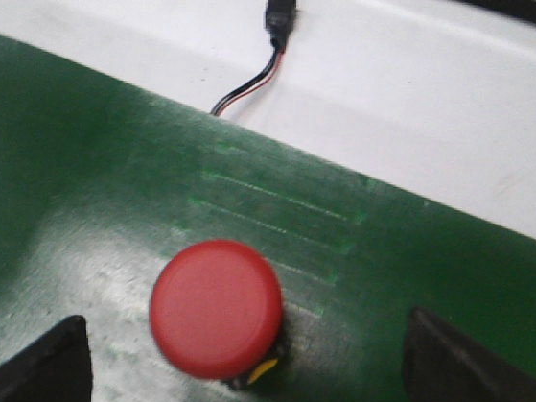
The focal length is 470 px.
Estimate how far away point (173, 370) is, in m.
0.201
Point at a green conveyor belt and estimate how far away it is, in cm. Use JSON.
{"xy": [57, 173], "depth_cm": 23.7}
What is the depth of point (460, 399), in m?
0.089
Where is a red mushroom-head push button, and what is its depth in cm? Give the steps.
Position in the image: (216, 307)
Edge pixels: (149, 325), (283, 307)
Size in pixels = sqrt((283 - 149)^2 + (325 - 307)^2) = 135 px
Actual size: about 4.1 cm
Distance = focal length * actual size / size in pixels = 470 * 4.1 / 135 = 14.3 cm
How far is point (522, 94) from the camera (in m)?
0.304
